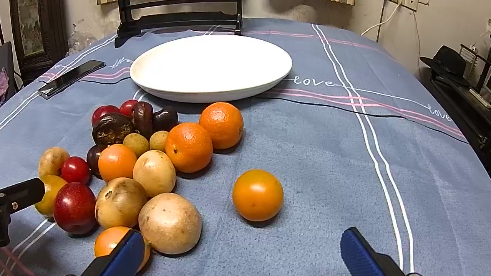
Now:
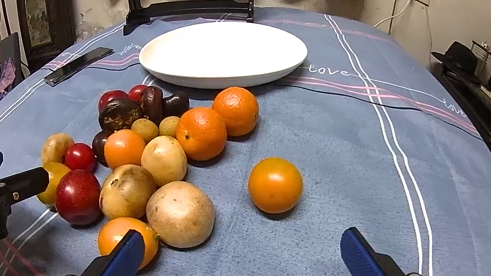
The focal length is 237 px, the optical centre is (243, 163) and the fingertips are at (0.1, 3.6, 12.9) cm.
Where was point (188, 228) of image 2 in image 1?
[177, 236]
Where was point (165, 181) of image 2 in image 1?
[155, 193]
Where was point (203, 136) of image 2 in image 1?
[190, 151]
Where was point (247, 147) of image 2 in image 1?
[232, 160]
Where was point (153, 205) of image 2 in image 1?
[145, 215]
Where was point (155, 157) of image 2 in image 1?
[146, 171]
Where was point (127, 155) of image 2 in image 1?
[120, 168]
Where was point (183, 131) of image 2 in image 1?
[172, 145]
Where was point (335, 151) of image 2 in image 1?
[317, 161]
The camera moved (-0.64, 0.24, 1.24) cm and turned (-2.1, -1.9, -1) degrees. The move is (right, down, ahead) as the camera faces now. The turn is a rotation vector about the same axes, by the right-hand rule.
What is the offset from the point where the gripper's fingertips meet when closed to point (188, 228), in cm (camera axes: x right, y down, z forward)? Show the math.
Same point in image 1: (177, 236)
Lens distortion: small
Without the rotation = (177, 236) rotated by (2.1, 1.9, 1) degrees = (185, 225)
Disparity in x = 185 − 188 = -3 px, too small to triangulate
Depth by eye ≈ 13.4 cm
Right of the camera ≈ -3.3 cm
Down from the camera ≈ 3.9 cm
From the fingertips = (right, down, depth) − fingertips = (-3.3, 3.9, 13.4) − (0.1, 3.6, 12.9) = (-3.4, 0.3, 0.5) cm
Is that point where the fingertips would close? maybe
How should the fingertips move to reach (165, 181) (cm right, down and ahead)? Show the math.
Same point in image 1: (155, 193)
Lens distortion: small
Without the rotation = (155, 193) rotated by (2.1, 1.9, 1) degrees = (164, 182)
Disparity in x = 164 − 165 = -1 px, too small to triangulate
Depth by eye ≈ 16.7 cm
Right of the camera ≈ -5.8 cm
Down from the camera ≈ 1.3 cm
From the fingertips = (right, down, depth) − fingertips = (-5.8, 1.3, 16.7) − (0.1, 3.6, 12.9) = (-5.9, -2.3, 3.8) cm
Is that point where the fingertips would close? no
